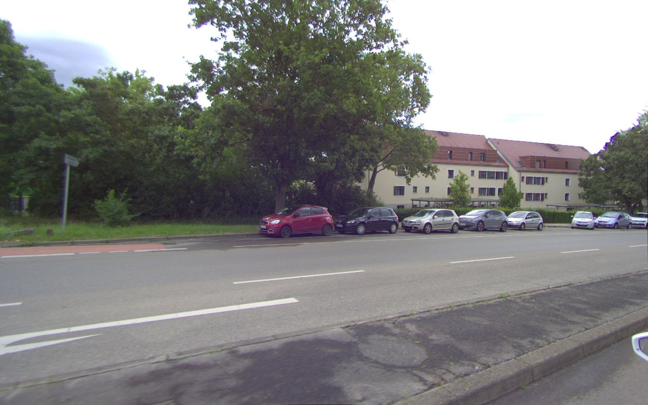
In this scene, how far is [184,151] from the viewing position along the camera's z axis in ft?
61.8

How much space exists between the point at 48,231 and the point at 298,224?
9.29 m

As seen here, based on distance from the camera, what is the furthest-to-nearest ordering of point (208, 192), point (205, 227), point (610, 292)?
point (208, 192) > point (205, 227) > point (610, 292)

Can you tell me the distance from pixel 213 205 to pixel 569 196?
68.1m

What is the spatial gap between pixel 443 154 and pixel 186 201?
43.6 meters

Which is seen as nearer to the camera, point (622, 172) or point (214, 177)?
point (214, 177)

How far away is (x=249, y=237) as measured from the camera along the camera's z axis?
14.1 metres

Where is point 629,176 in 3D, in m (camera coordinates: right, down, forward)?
(34.39, -3.13, 37.69)

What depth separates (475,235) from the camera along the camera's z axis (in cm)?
1750

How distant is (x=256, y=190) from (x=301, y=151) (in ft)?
31.9

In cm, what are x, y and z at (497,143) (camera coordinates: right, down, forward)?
(3189, -1091, 6183)

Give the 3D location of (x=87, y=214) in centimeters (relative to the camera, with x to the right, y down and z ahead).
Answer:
(-1443, 57, 2008)

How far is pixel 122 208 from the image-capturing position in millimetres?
15212

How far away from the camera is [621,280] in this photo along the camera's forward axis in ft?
21.7

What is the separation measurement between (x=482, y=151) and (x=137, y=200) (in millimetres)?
54837

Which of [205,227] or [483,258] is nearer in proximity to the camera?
[483,258]

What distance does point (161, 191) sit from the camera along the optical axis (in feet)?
71.0

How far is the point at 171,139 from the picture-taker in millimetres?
18826

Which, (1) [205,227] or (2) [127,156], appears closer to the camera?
(1) [205,227]

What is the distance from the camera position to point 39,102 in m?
17.8

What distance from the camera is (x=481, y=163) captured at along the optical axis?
57.4 m

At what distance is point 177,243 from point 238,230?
4.41 m

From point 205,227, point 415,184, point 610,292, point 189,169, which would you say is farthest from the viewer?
point 415,184
